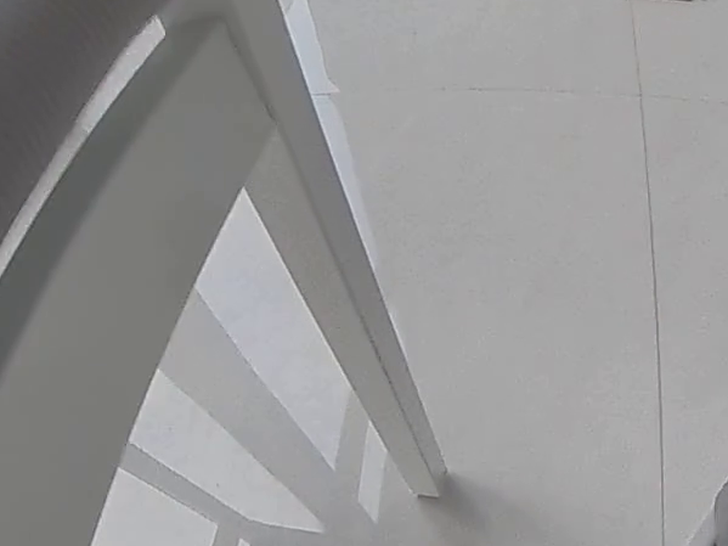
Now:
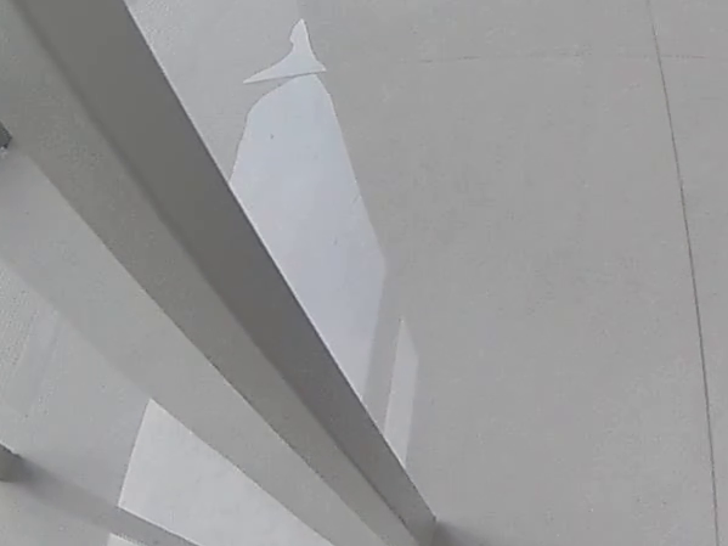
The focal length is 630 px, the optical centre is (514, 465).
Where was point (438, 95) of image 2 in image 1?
[450, 122]
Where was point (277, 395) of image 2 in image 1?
[366, 369]
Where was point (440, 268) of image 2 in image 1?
[451, 274]
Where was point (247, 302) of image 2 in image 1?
[363, 310]
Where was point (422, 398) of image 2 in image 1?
[435, 378]
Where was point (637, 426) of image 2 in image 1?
[603, 406]
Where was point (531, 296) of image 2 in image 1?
[524, 300]
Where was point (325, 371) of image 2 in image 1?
[393, 354]
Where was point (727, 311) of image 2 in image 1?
[680, 319]
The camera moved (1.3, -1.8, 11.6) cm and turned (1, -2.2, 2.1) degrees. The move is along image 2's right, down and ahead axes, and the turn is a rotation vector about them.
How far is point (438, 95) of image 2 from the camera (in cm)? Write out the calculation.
Same point in image 1: (450, 122)
Lens distortion: too large to triangulate
Depth by eye ~ 55.6 cm
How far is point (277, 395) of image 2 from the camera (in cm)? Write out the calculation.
Same point in image 1: (366, 369)
Lens distortion: too large to triangulate
Depth by eye ~ 19.7 cm
